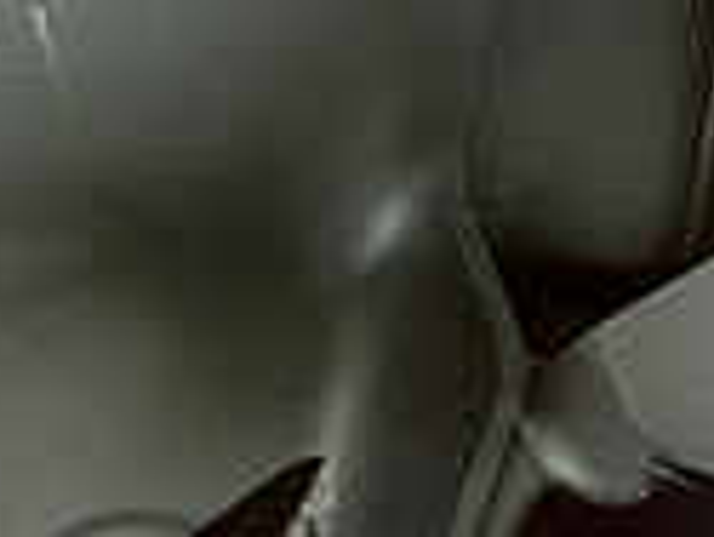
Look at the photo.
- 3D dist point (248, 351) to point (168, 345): 0.02m
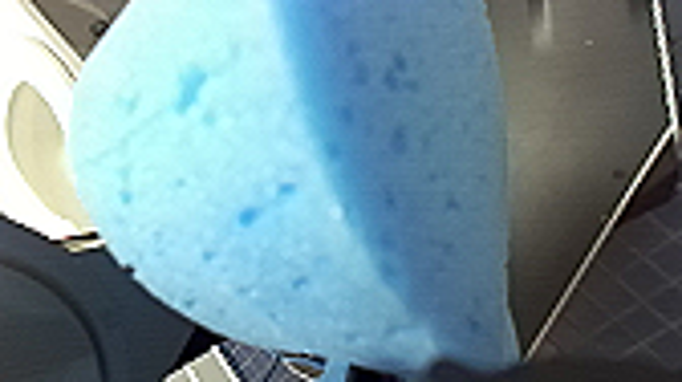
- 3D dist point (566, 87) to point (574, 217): 0.13m
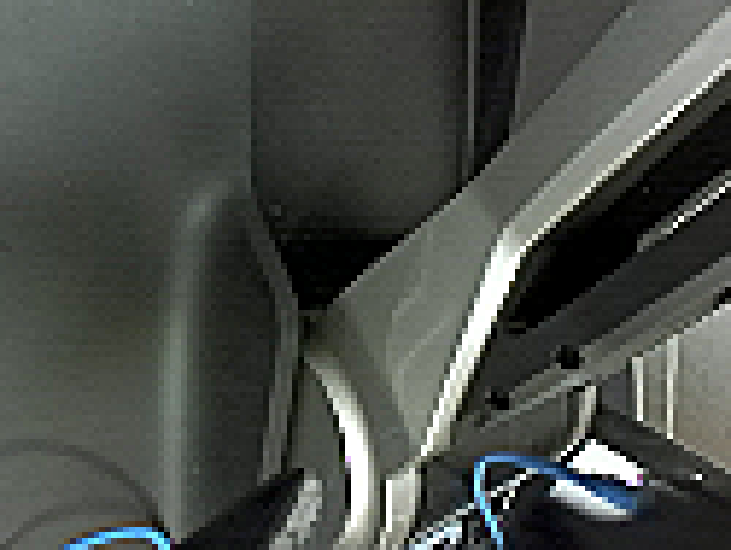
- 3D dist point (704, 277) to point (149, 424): 0.22m
